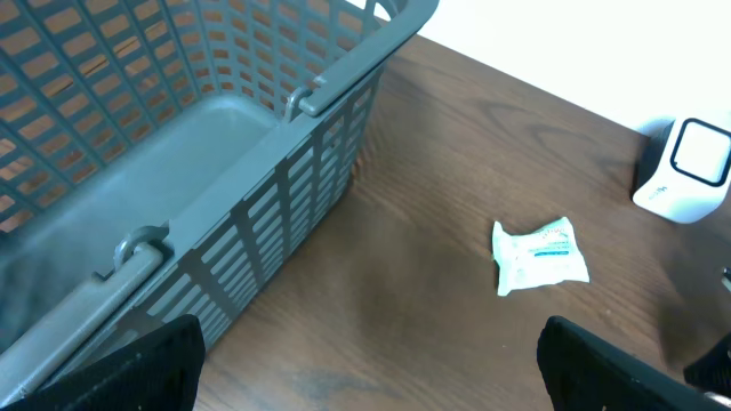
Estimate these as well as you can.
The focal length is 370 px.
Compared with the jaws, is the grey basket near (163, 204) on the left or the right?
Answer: Left.
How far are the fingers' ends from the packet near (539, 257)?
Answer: Roughly 39.4 cm.
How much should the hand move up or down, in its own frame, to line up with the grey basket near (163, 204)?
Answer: Down 11.3 cm.
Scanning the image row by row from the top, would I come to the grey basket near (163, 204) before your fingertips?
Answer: Yes.
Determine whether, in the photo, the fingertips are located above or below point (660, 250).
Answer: Below.
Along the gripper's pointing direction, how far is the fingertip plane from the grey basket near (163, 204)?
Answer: Roughly 31.0 cm.
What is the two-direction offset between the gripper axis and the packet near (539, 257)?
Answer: Right 20.0 cm and down 17.2 cm.
